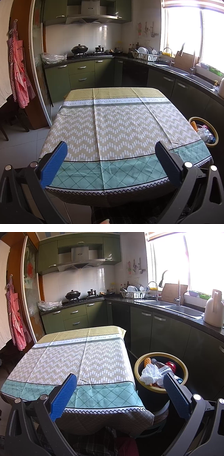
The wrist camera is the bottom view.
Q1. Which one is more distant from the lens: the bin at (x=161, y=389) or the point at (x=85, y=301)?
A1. point at (x=85, y=301)

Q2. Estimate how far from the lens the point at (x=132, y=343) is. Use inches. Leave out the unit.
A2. 55.9

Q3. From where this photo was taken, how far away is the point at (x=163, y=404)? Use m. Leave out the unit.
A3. 0.396

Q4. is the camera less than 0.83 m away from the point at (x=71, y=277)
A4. nope

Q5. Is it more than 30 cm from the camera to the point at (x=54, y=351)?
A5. yep

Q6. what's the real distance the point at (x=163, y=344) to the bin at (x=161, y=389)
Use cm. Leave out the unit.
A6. 64.3

